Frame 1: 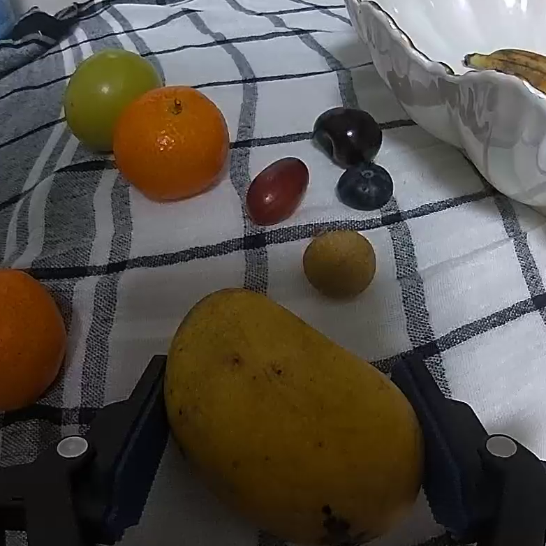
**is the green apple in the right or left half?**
left

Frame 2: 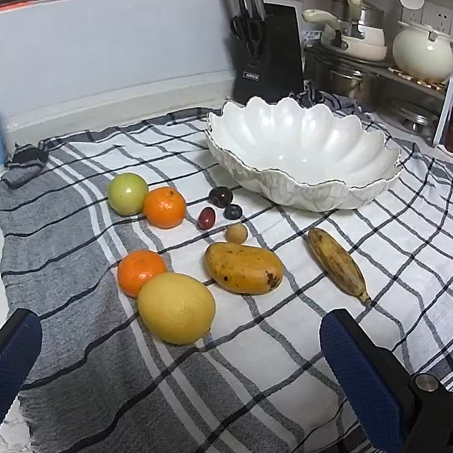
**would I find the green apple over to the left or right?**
left

